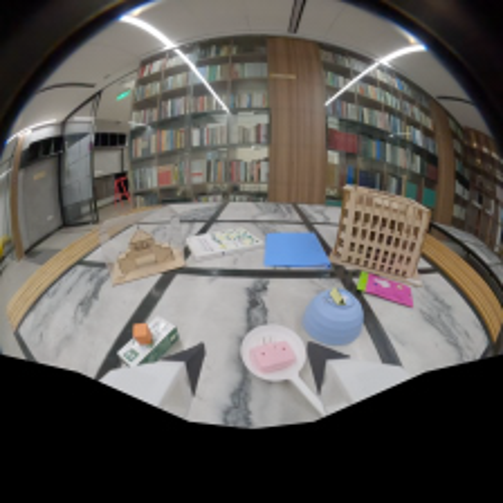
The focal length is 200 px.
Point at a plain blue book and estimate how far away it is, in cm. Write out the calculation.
Location: (297, 250)
Edge pixels: (266, 249), (322, 249)
Size in pixels = 322 - 266 = 56 px
Actual size ≈ 22.9 cm
Depth = focal length * actual size / size in pixels = 200 * 22.9 / 56 = 81.8 cm
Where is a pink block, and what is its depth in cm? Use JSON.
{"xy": [270, 358], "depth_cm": 29.2}
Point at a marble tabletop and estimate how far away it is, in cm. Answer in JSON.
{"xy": [225, 308], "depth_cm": 46.4}
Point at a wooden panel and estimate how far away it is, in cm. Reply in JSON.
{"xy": [295, 117], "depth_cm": 189.0}
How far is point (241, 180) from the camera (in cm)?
232.0
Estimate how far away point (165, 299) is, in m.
0.48
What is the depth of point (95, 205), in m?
2.87
